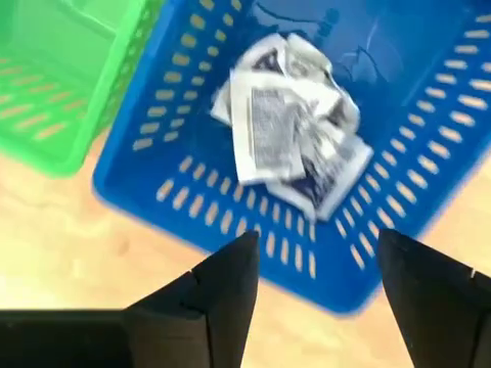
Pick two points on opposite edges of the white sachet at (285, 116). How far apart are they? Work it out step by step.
Real span ≈ 4.8 cm
Opposite edges: (285, 77), (285, 180)
Apparent span = 180 − 77 = 103 px
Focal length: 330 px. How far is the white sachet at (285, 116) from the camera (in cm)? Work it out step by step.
Depth = focal length × real span / apparent span = 330 × 4.8 / 103 = 15.4 cm
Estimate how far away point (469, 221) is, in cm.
18.4
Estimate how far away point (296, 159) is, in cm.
15.9
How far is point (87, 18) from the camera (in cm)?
14.6
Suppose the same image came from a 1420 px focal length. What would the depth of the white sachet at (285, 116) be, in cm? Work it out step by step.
Depth = focal length × real span / apparent span = 1420 × 4.8 / 103 = 66.2 cm
